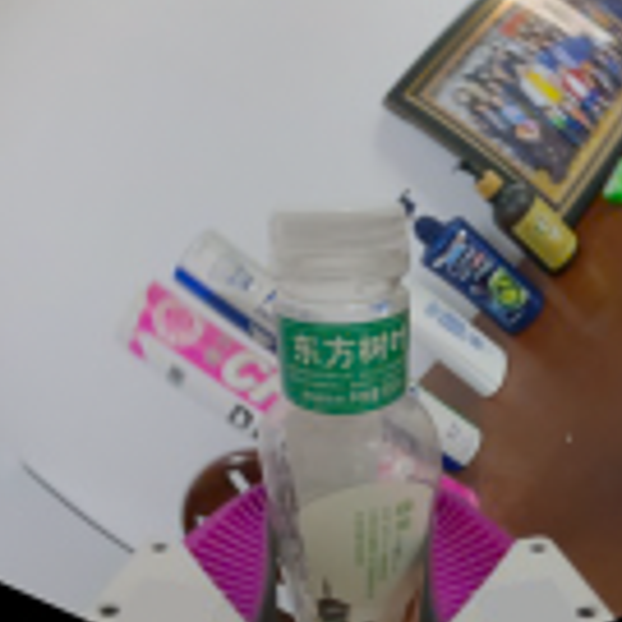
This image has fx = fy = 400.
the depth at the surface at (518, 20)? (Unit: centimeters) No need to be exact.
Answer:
around 46 centimeters
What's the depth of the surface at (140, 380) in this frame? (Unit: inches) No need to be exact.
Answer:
around 31 inches
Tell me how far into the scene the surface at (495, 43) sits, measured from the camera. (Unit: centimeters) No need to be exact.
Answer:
around 48 centimeters
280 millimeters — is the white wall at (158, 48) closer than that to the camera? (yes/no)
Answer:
no
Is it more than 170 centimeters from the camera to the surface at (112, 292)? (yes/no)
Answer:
no
